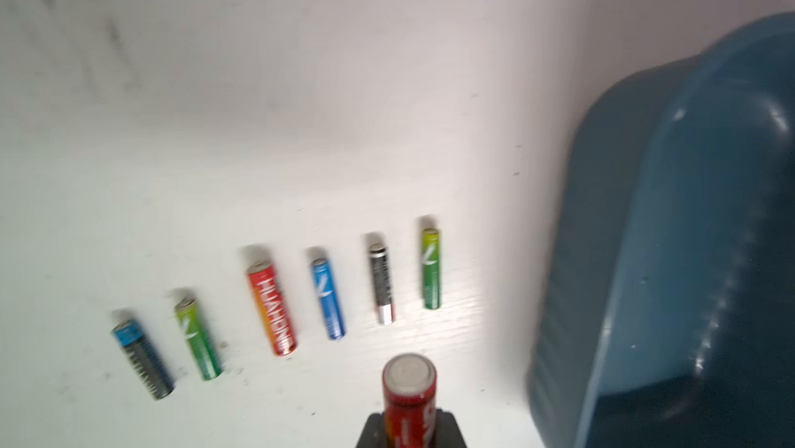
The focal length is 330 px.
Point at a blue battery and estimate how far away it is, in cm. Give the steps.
Position in the image: (326, 290)
Edges: (317, 259), (338, 339)
Span in pixels = √((338 - 317)² + (339 - 259)²) = 83 px
Actual span ≈ 4.5 cm
Distance from the camera = focal length · actual span / span in pixels = 330 · 4.5 / 83 = 17.9 cm
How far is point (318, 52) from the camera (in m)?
0.144
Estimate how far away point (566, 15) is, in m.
0.156
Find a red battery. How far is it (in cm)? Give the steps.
Position in the image: (409, 375)
Edges: (389, 438), (432, 438)
Span in pixels = 432 - 389 = 43 px
Actual span ≈ 1.1 cm
Distance from the camera = focal length · actual span / span in pixels = 330 · 1.1 / 43 = 8.4 cm
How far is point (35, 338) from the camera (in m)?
0.163
